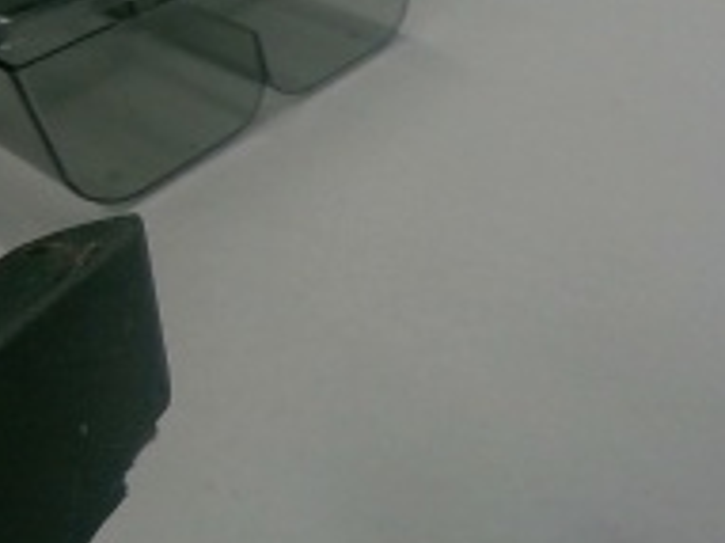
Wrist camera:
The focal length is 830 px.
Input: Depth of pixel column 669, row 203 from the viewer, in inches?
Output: Approximately 7.5 inches
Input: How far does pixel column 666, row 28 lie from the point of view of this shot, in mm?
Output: Approximately 252 millimetres
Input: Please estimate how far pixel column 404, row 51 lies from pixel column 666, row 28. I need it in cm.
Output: Approximately 8.5 centimetres
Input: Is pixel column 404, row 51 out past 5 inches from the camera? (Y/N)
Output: Y
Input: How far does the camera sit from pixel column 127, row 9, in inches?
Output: Approximately 7.8 inches
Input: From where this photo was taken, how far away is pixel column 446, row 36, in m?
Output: Approximately 0.264 metres
